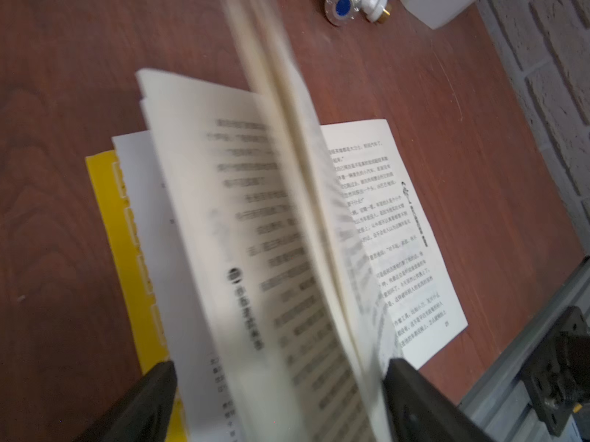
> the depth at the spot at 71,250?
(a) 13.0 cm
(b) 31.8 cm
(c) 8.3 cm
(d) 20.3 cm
(a)
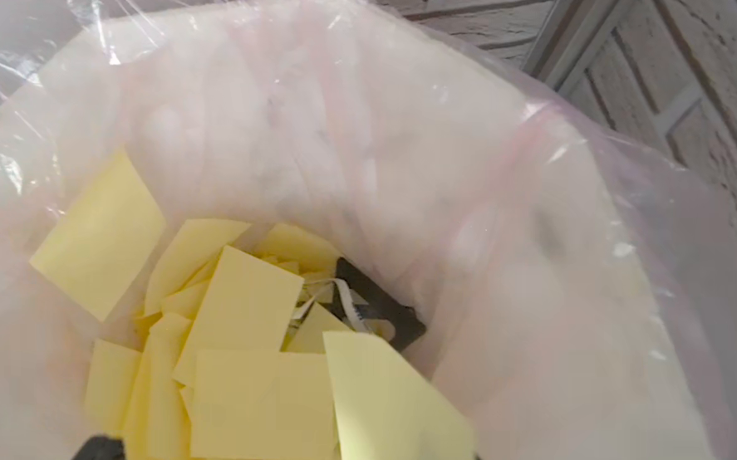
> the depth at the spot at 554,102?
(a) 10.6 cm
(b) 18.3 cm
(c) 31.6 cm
(b)
